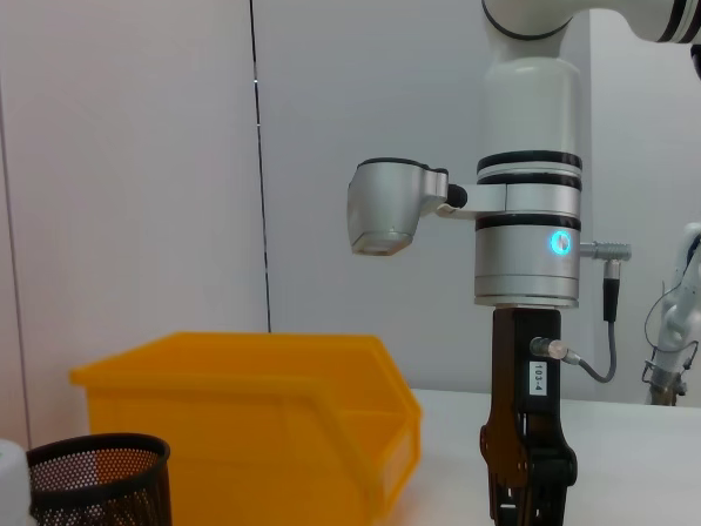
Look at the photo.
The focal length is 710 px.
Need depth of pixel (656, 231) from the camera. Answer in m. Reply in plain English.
About 2.240 m from the camera.

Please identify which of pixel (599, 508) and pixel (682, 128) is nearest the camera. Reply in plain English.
That would be pixel (599, 508).

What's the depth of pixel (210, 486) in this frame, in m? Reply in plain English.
Pixel (210, 486) sits about 0.473 m away.

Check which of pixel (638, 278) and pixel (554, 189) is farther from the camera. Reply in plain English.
Farther: pixel (638, 278)

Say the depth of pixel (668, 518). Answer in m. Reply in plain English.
Its depth is about 0.497 m.

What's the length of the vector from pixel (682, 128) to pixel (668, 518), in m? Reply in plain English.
I get 1.955 m.

